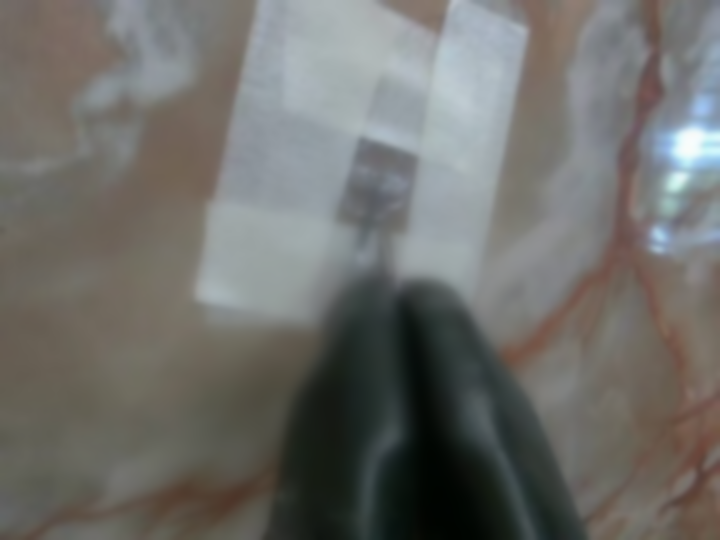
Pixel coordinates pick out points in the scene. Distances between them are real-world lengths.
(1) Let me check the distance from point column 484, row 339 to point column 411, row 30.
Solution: Approx. 3.3 inches.
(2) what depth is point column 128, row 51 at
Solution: Approx. 3.6 inches.
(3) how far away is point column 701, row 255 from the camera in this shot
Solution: Approx. 8.8 inches.
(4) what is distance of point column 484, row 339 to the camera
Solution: Approx. 2.8 inches.
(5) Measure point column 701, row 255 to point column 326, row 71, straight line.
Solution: Approx. 8.6 inches.
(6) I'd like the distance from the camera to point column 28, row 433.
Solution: Approx. 4.1 inches.
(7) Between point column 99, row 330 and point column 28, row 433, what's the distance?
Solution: Approx. 1.1 inches.
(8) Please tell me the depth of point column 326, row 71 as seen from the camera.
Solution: Approx. 4.3 inches.
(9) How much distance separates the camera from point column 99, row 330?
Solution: Approx. 4.1 inches.
